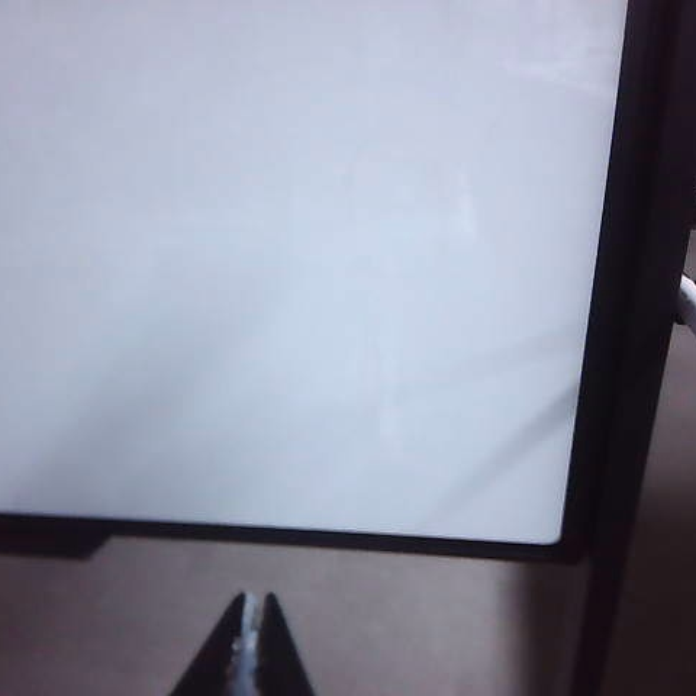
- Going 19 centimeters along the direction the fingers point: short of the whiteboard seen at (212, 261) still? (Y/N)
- Y
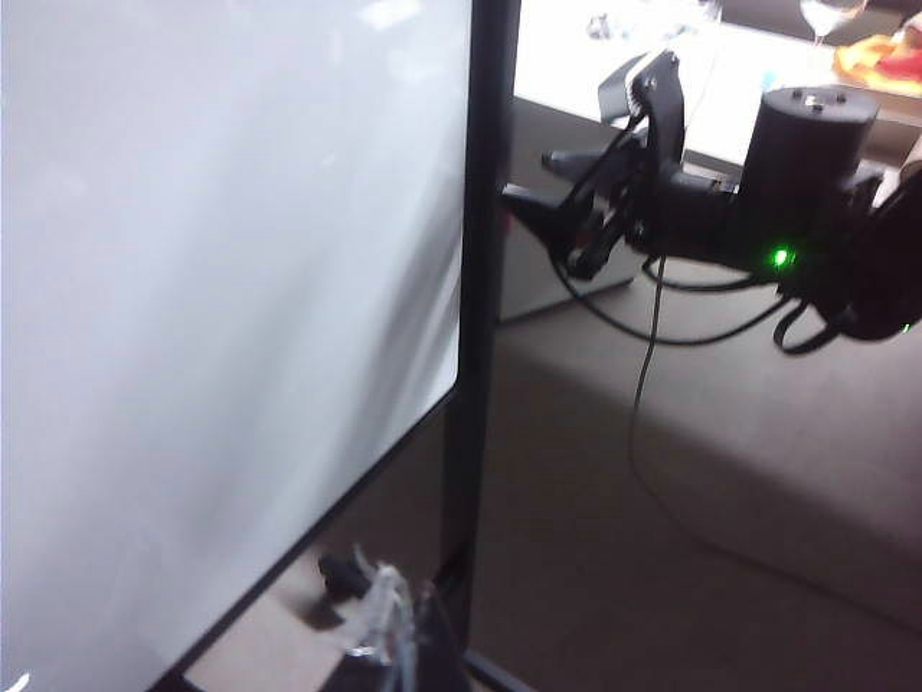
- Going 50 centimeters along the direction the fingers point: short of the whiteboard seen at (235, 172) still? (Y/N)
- N
